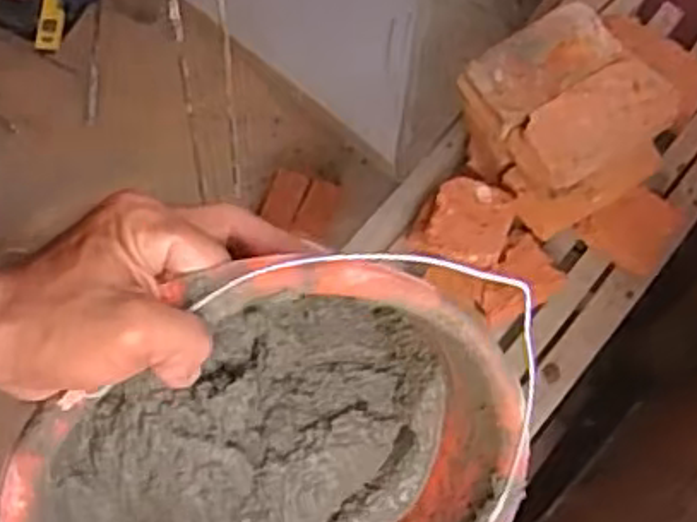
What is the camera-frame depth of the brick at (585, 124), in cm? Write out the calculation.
Edges: (520, 170), (668, 81)
Real size across the line of sight ~ 22.2 cm
Size in the image = sqrt((668 - 520)**2 + (170 - 81)**2) = 173 px
Focal length ~ 960 px
Depth = focal length * real size / size in the image = 960 * 22.2 / 173 = 123.2 cm
